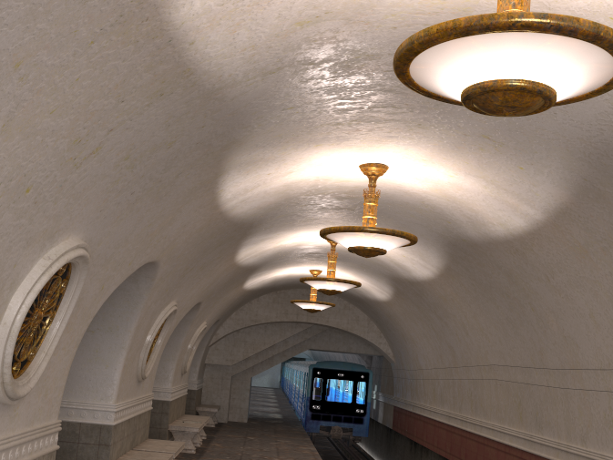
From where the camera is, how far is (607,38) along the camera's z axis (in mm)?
3151

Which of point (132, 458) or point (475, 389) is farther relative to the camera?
point (475, 389)

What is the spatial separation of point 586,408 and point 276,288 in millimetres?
12888

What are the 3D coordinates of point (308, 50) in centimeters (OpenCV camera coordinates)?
(1, -112, 512)

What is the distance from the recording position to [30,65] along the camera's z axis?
3389mm

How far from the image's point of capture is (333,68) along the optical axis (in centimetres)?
555

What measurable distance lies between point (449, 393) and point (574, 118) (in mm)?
11183

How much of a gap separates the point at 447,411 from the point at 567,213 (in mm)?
9653

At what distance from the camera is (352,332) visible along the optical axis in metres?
22.5

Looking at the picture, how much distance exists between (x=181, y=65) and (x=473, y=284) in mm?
8053

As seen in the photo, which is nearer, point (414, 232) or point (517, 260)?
point (517, 260)

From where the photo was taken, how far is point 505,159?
721 cm

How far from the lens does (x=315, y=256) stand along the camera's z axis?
15624 millimetres

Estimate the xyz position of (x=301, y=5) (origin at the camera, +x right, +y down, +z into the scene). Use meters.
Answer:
(-0.03, -1.21, 4.43)

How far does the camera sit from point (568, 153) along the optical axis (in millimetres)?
6446

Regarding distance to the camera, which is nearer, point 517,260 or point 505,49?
point 505,49

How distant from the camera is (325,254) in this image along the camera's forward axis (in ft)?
50.3

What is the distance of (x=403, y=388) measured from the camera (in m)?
21.6

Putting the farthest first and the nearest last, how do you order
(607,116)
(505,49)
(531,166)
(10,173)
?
1. (531,166)
2. (607,116)
3. (10,173)
4. (505,49)

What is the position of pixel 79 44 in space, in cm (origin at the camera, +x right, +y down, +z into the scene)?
(-100, -81, 357)

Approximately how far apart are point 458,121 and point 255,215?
3.91 meters

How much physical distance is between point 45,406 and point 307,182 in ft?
12.6

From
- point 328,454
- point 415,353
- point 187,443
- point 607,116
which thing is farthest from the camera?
point 328,454
